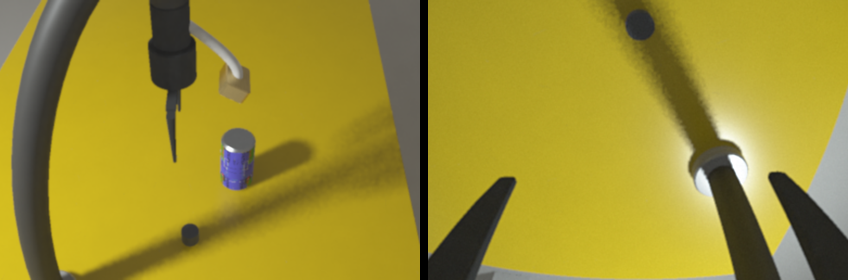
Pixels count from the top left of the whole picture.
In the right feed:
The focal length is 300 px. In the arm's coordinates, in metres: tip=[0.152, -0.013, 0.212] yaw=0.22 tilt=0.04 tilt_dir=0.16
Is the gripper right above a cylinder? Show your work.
Cylinder: pixel (639, 25)
Spot straight below the gripper: (631, 37)
Error right in the image ≈ 0.010 m
Error up in the image ≈ 0.013 m
Image right, in the arm's axes = (cos(yaw), sin(yaw)) = (cos(0.22), sin(0.22)) = (0.976, 0.218)
Image up, in the arm's axes = (-sin(yaw), cos(yaw)) = (-0.218, 0.976)
Move = error right * image right + error up * image up = 0.010 * (0.976, 0.218) + 0.013 * (-0.218, 0.976) = (0.007, 0.015) m
New position = tip + move = (0.152, -0.013) + (0.007, 0.015) = (0.159, 0.002) m
Length of the move = sqrt(0.007^2 + 0.015^2) = 0.017 m
Lined up (within 0.02 m)? 0.017 < 0.02, so yes
